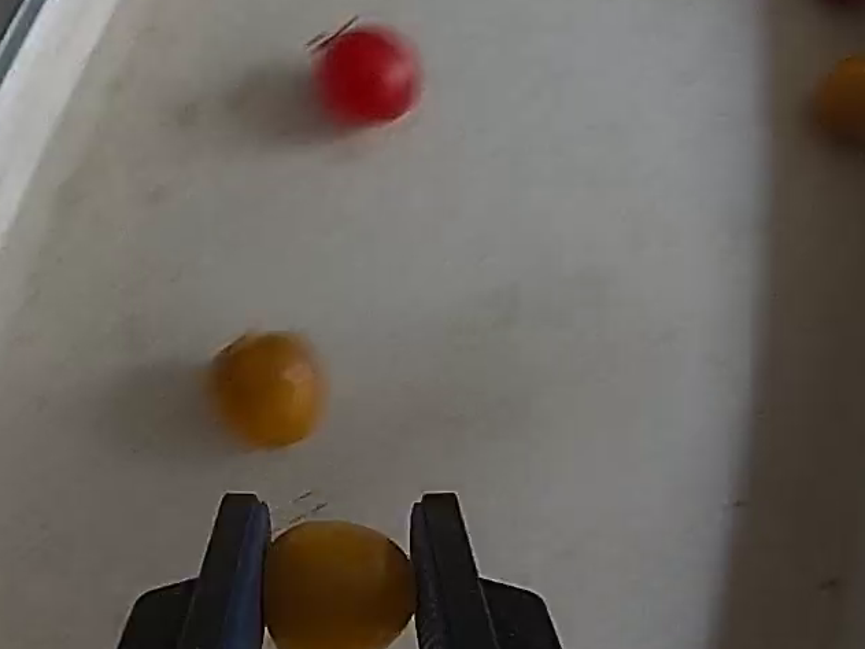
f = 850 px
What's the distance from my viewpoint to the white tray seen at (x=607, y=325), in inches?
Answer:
~6.8 in
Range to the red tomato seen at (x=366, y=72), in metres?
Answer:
~0.171 m
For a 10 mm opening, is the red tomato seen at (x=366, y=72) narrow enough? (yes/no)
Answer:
no
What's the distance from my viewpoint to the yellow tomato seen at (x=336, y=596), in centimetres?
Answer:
~10.9 cm
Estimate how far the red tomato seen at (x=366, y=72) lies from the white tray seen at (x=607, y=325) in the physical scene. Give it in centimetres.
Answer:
~7.3 cm
